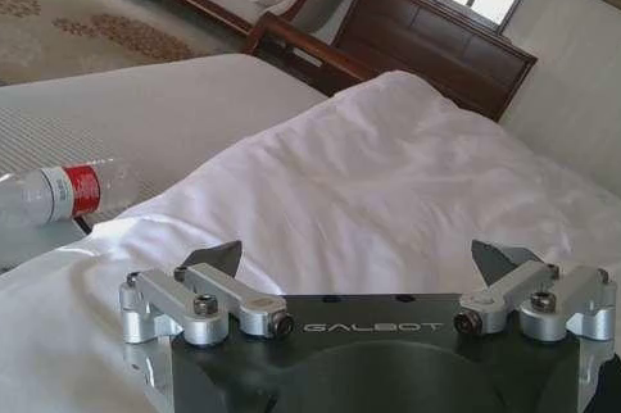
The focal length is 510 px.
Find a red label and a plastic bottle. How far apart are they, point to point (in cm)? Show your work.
Red label: at (81, 176), depth ~ 58.8 cm
Plastic bottle: at (39, 198), depth ~ 54.7 cm
Offset across the image ~ 3.4 cm
Depth offset = 58.8 - 54.7 = 4.1 cm
Straight-line distance = sqrt(offset across the image**2 + depth offset**2) = sqrt(3.4**2 + 4.1**2) = 5.3 cm
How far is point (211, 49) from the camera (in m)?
3.164
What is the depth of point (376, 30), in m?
3.201
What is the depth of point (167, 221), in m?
0.371
